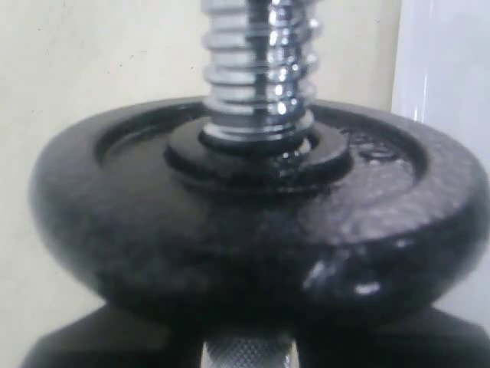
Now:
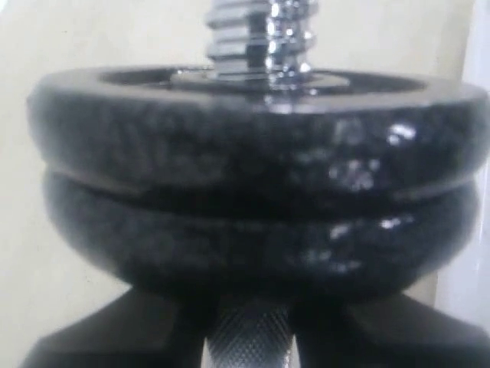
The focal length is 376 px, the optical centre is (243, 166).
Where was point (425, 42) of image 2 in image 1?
[362, 13]
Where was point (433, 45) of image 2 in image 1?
[369, 15]
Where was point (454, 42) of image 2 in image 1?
[387, 11]
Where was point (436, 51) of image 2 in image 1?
[372, 21]
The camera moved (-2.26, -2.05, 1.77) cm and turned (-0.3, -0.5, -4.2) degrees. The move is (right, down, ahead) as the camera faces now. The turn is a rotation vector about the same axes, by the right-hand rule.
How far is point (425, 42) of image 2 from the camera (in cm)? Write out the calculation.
In image 1: (362, 13)
Lens distortion: small
Corrected for the turn = (362, 13) rotated by (0.3, 0.5, 4.2) degrees = (377, 20)
Shift in x = 377 - 425 = -48 px
Pixels from centre = 377 - 243 = 134 px
Depth = (focal length * move right - pixels from centre * move ahead) / shift = (376 * (-2.26) - 134 * 1.77) / (-48) = (-849.76 - 237.18) / (-48) = -1086.94 / (-48) = 22.6 cm
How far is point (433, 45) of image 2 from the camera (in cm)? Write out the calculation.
In image 1: (369, 15)
Lens distortion: small
Corrected for the turn = (369, 15) rotated by (0.3, 0.5, 4.2) degrees = (384, 22)
Shift in x = 384 - 433 = -49 px
Pixels from centre = 384 - 243 = 141 px
Depth = (focal length * move right - pixels from centre * move ahead) / shift = (376 * (-2.26) - 141 * 1.77) / (-49) = (-849.76 - 249.57) / (-49) = -1099.33 / (-49) = 22.4 cm
